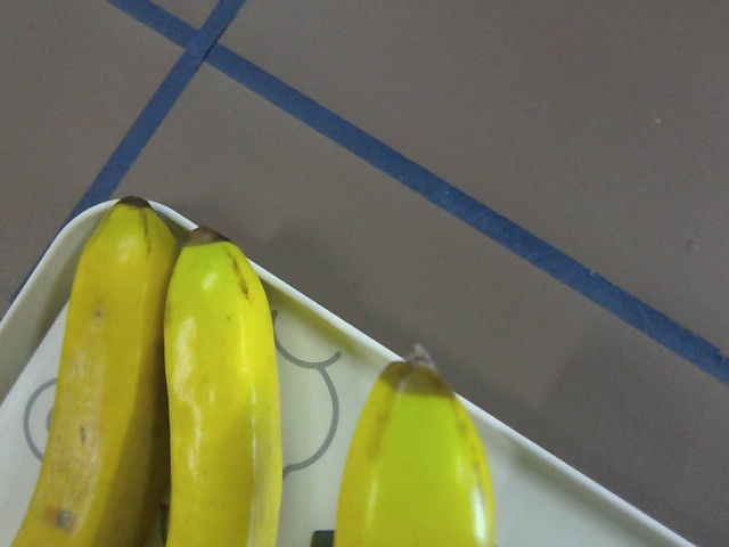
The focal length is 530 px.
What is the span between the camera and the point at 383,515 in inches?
5.04

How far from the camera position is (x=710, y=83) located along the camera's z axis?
0.661ft

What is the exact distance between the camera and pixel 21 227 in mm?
220

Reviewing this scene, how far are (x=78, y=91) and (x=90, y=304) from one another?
107 millimetres

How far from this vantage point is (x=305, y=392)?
20.0 centimetres

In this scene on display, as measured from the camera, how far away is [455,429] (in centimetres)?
13.3

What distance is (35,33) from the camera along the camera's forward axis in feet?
0.757

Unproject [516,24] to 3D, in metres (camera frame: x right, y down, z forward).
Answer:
(0.061, -0.101, 0.211)

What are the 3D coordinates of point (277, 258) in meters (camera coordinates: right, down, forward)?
(-0.035, -0.007, 0.209)

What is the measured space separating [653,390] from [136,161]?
22.0 centimetres

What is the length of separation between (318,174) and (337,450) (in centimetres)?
10.7

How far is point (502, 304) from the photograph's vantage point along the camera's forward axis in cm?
19.9

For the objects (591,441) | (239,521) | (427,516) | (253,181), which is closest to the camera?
(427,516)

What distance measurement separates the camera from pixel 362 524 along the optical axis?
0.131 meters

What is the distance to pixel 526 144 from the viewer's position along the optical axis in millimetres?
205

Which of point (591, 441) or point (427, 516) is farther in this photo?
point (591, 441)

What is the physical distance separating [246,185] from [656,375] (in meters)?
0.171

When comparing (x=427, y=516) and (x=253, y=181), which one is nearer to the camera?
(x=427, y=516)

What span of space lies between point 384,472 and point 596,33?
185 millimetres

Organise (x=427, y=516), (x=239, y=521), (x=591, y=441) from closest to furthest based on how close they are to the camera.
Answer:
(x=427, y=516) → (x=239, y=521) → (x=591, y=441)

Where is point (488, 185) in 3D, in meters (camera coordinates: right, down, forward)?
(0.048, -0.035, 0.205)

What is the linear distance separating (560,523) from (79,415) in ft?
0.547
